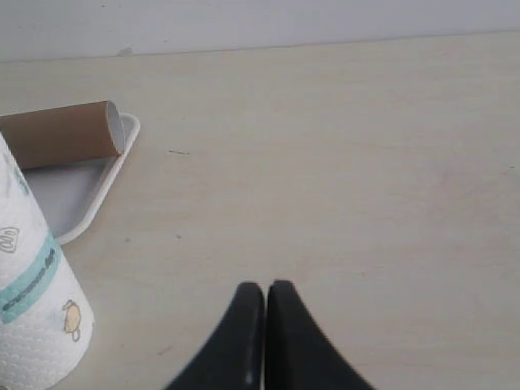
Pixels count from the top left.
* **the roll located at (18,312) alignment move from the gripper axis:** Left by 4.9 in, down by 3.1 in
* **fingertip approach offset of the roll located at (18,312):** 4.6 in
